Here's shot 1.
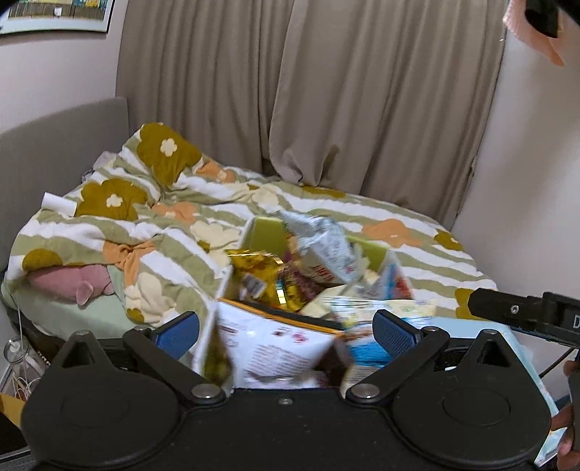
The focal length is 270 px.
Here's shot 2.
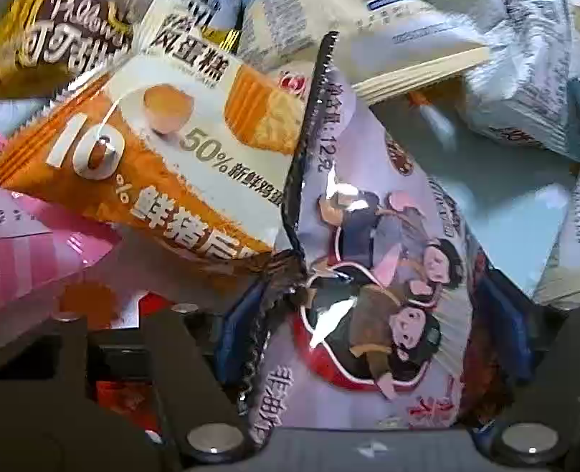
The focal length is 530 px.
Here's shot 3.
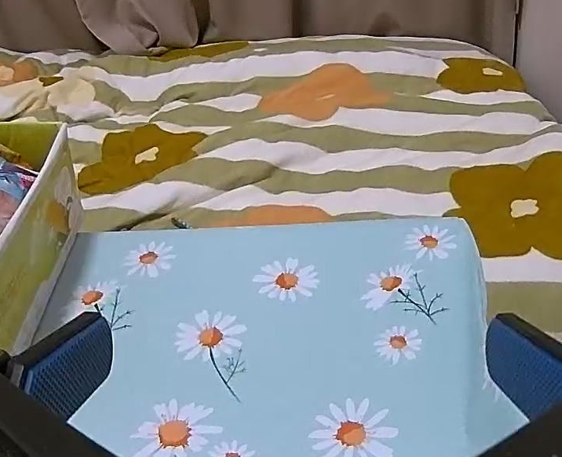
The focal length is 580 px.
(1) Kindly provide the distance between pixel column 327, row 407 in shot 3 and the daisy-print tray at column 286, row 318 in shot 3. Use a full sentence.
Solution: The daisy-print tray at column 286, row 318 in shot 3 lies at a distance from pixel column 327, row 407 in shot 3 of about 10.2 centimeters.
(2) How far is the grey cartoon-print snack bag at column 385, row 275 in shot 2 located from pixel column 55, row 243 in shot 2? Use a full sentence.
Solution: The grey cartoon-print snack bag at column 385, row 275 in shot 2 and pixel column 55, row 243 in shot 2 are 10.7 centimeters apart.
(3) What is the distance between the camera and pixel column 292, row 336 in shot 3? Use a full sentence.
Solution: The distance between the lens and pixel column 292, row 336 in shot 3 is 49.2 centimeters.
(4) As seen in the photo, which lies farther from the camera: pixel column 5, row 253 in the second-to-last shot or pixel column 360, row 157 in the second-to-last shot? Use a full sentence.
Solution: Between pixel column 5, row 253 in the second-to-last shot and pixel column 360, row 157 in the second-to-last shot, the more distant from the lens is pixel column 5, row 253 in the second-to-last shot.
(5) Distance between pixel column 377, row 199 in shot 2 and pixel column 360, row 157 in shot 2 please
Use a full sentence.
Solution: A straight line from pixel column 377, row 199 in shot 2 to pixel column 360, row 157 in shot 2 would be 1.1 centimeters long.
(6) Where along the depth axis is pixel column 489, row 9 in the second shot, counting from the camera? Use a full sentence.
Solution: From where the picture was taken, pixel column 489, row 9 in the second shot is about 20.1 centimeters away.
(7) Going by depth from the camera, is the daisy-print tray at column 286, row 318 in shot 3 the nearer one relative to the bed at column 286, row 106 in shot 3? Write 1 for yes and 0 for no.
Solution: 1
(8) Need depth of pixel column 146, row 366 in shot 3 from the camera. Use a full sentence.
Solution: Pixel column 146, row 366 in shot 3 sits 47.3 centimeters from the camera.
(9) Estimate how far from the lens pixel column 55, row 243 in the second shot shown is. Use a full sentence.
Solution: From where the picture was taken, pixel column 55, row 243 in the second shot shown is about 15.9 centimeters away.
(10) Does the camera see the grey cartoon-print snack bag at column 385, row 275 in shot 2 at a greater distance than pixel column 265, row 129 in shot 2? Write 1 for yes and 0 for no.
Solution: 0
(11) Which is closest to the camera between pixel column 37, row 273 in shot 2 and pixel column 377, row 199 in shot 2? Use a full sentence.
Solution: Checking pixel column 37, row 273 in shot 2 against pixel column 377, row 199 in shot 2, the one with less depth is pixel column 377, row 199 in shot 2.
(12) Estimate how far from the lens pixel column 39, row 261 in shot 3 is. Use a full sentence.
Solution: Pixel column 39, row 261 in shot 3 is at a depth of 50.4 centimeters.
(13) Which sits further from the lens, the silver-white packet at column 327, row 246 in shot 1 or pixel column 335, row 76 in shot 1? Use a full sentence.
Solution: Between the silver-white packet at column 327, row 246 in shot 1 and pixel column 335, row 76 in shot 1, the one that lies farther from the camera is pixel column 335, row 76 in shot 1.
